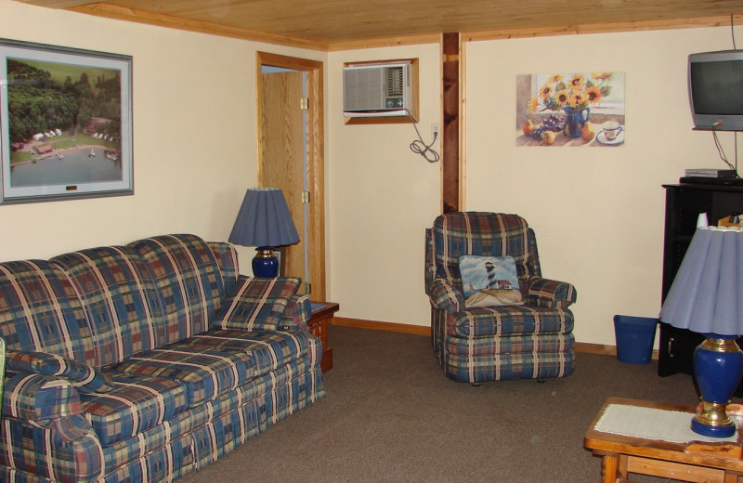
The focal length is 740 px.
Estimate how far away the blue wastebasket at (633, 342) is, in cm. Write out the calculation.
Opposite edges: (634, 316), (634, 364)
Real size ~ 32.4 cm
Size in the image = 364 - 316 = 48 px
Distance = focal length * real size / size in the image = 740 * 32.4 / 48 = 499.5 cm
